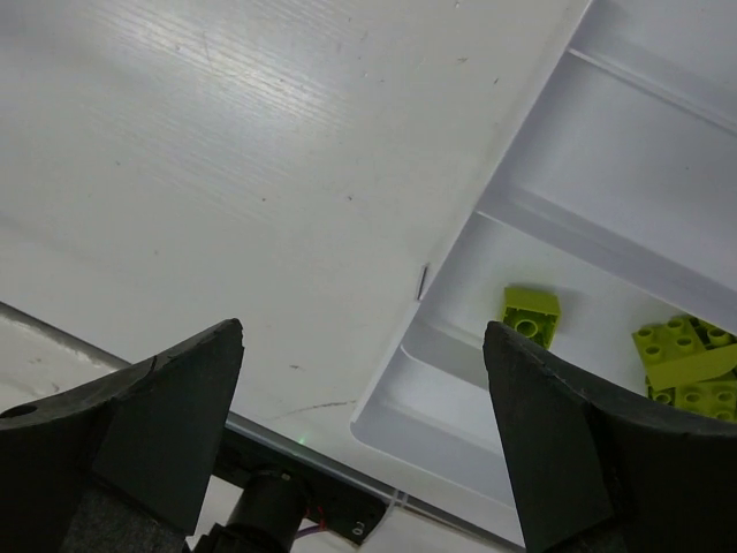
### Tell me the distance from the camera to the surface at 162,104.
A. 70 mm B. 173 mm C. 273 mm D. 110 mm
C

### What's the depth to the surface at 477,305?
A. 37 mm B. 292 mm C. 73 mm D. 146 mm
B

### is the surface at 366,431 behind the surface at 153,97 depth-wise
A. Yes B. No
A

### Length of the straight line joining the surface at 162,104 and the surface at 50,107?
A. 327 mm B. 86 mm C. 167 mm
B

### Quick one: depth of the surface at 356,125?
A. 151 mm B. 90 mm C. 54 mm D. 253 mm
D

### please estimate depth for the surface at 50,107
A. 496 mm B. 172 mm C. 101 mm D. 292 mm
D

